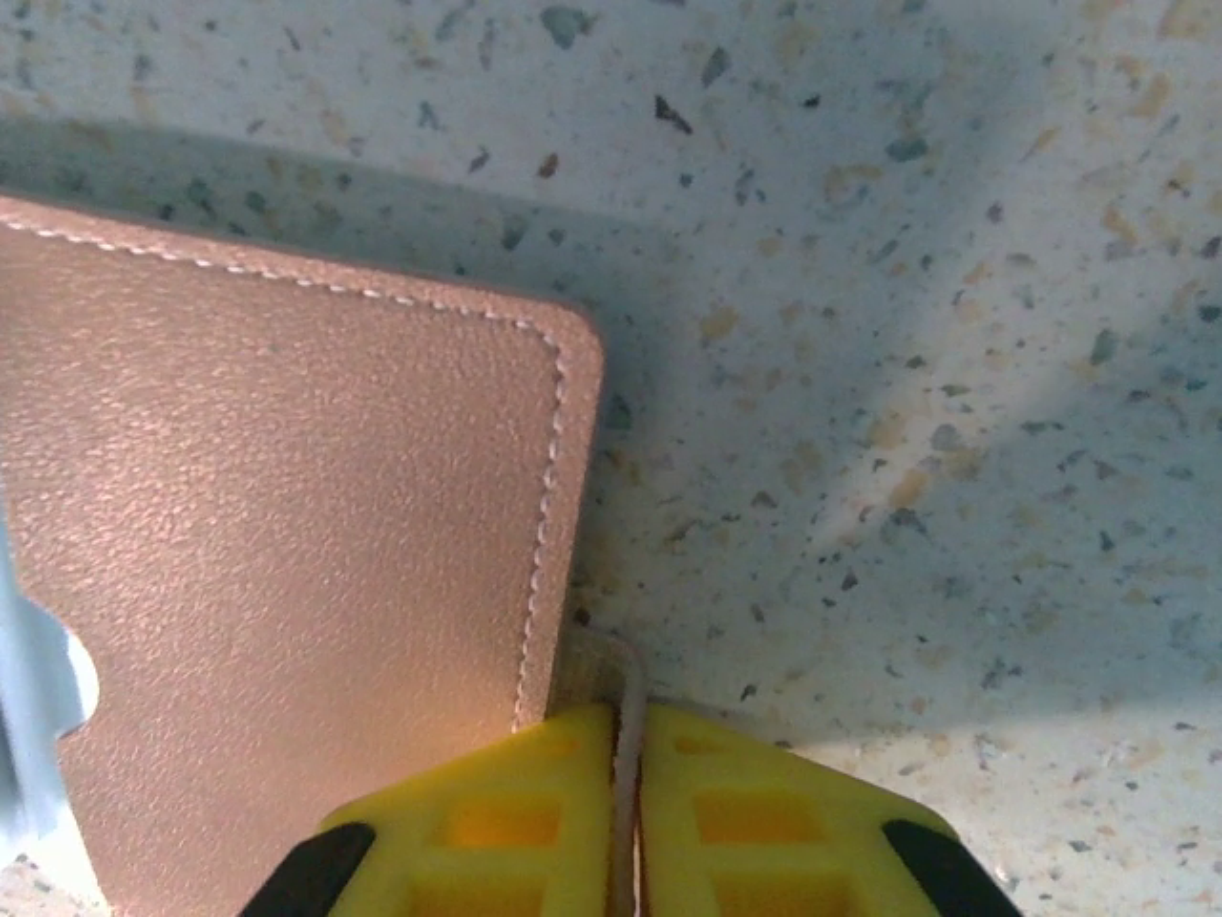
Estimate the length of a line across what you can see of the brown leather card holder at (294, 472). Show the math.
True size ≈ 6.1 cm
Edge pixels: (14, 548), (555, 635)
Size in pixels = √((555 - 14)² + (635 - 548)²) = 548 px
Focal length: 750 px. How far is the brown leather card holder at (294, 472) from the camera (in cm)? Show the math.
Distance = focal length × true size / size in pixels = 750 × 6.1 / 548 = 8.3 cm
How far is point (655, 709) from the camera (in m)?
0.09
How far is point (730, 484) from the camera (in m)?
0.08
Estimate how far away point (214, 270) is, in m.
0.07
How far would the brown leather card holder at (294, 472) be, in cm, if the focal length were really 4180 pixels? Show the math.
Distance = focal length × true size / size in pixels = 4180 × 6.1 / 548 = 46.5 cm
